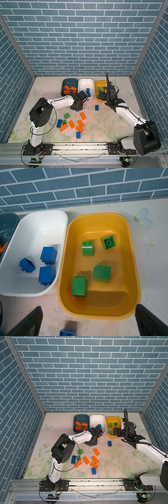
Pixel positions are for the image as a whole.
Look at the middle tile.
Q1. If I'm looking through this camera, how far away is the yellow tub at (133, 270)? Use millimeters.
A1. About 194 mm from the camera.

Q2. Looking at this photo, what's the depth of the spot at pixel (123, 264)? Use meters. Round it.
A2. 0.26 m from the camera.

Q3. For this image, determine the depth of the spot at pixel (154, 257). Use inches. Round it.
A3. It's 10 in away.

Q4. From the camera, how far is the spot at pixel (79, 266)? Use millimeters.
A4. Looks like 282 mm.

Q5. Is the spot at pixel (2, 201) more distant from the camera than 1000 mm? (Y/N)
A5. N.

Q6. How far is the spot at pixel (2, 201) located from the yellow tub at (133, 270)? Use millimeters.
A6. That's roughly 621 mm.

